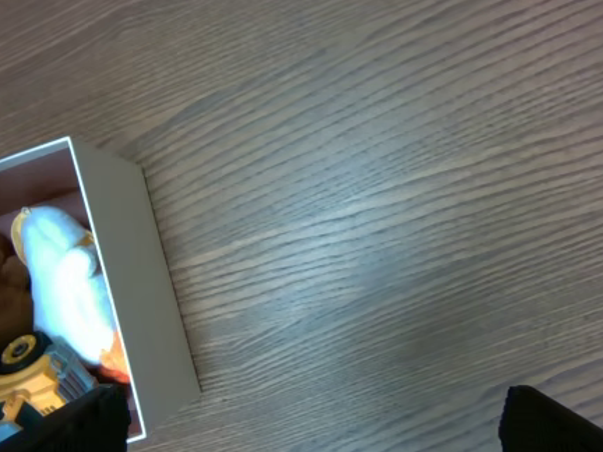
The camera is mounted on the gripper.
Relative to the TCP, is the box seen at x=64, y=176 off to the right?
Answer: No.
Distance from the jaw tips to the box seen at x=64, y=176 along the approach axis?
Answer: Approx. 10.2in.
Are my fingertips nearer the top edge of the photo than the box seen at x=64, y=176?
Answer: No.
